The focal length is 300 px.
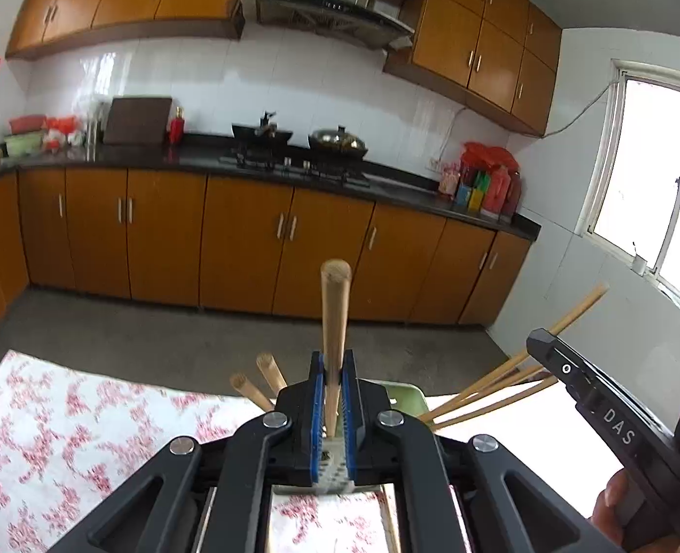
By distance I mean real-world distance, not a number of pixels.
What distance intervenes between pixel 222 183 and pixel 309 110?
0.794 metres

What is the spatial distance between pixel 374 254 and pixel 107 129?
1.735 metres

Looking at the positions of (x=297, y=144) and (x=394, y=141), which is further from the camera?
(x=394, y=141)

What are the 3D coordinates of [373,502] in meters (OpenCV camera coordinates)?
(0.041, 0.264, 0.282)

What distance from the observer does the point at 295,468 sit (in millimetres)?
61

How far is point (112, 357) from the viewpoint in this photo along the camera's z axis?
1.000 meters

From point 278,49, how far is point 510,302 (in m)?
2.195

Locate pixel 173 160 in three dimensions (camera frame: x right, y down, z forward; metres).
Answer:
(-0.727, -0.516, 1.111)

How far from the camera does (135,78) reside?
1201 millimetres

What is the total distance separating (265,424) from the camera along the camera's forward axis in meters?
0.072

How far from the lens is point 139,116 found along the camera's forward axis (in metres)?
1.279

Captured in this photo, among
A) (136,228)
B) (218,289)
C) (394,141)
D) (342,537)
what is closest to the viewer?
(342,537)

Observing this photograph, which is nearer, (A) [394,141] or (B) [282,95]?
(B) [282,95]

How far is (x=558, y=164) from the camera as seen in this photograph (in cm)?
149.8

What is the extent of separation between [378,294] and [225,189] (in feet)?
3.090

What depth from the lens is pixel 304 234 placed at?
135.7 cm

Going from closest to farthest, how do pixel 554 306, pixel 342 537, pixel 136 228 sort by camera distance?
1. pixel 342 537
2. pixel 136 228
3. pixel 554 306

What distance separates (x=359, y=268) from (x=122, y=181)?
1209 millimetres

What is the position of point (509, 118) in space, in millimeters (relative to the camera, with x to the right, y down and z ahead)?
(1118, -1046, 1568)

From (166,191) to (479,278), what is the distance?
175.5 cm

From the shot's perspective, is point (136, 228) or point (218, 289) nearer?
point (136, 228)

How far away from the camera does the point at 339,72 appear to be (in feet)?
4.953

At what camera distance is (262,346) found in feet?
4.541
